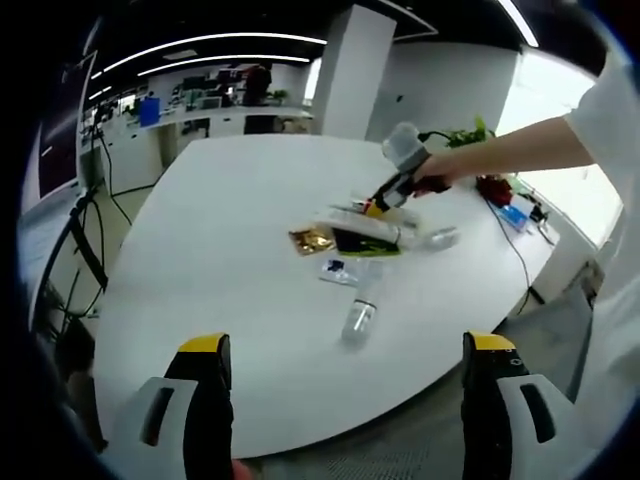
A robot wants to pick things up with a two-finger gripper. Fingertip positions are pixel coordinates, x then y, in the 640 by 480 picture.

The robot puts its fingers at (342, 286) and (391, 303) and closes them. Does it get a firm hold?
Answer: Yes

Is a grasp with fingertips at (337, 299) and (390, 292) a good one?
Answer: Yes

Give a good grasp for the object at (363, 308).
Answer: [[348, 293], [382, 306]]

